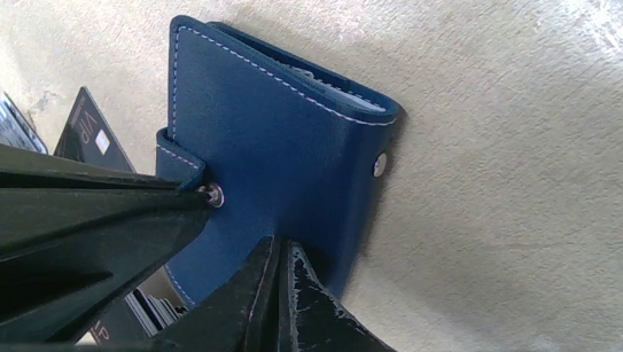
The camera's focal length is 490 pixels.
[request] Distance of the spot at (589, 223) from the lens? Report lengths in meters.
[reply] In this image, the depth of the spot at (589, 223) is roughly 0.11 meters.
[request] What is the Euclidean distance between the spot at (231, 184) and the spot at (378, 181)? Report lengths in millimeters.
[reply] A string stretched from the spot at (231, 184) to the spot at (378, 181) would measure 50 millimeters.
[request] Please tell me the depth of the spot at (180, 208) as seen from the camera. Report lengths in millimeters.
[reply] Seen from the camera, the spot at (180, 208) lies at a depth of 147 millimeters.
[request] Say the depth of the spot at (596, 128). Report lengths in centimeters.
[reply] From the viewpoint of this photo, the spot at (596, 128) is 10 centimeters away.
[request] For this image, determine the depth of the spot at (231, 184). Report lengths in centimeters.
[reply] The spot at (231, 184) is at a depth of 16 centimeters.
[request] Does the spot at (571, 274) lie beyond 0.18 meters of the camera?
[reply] No.
